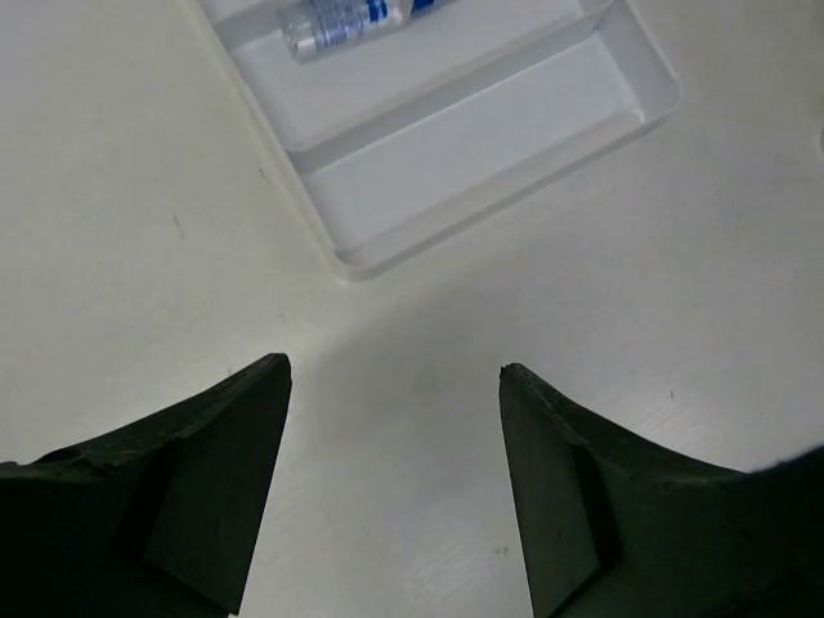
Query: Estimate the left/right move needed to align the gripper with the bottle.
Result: left: 5.7 centimeters
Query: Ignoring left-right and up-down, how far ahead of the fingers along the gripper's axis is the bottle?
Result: 27.0 centimeters
